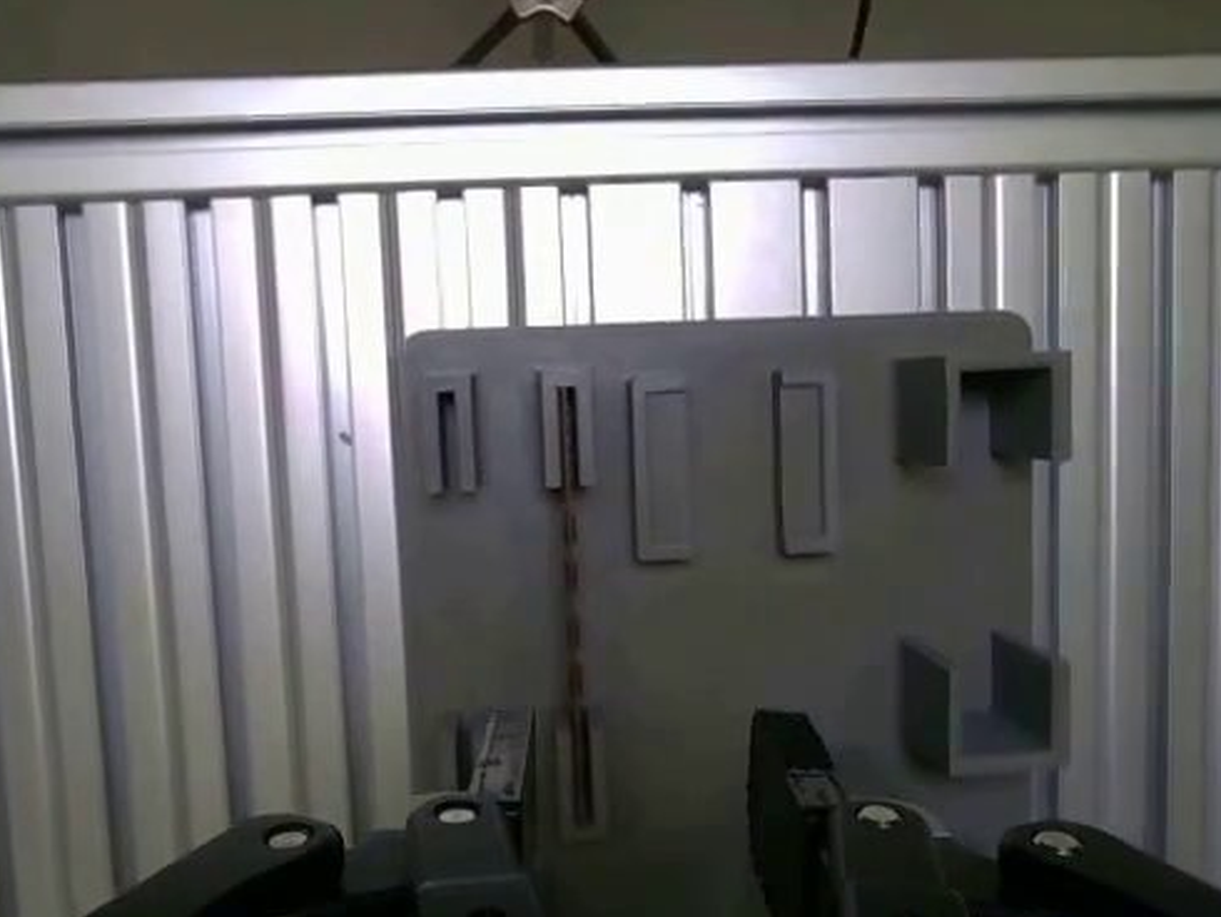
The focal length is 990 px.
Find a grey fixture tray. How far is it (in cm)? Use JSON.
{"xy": [806, 497], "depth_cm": 31.2}
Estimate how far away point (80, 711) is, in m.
0.318
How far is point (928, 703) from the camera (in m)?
0.307
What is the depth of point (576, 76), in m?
0.312
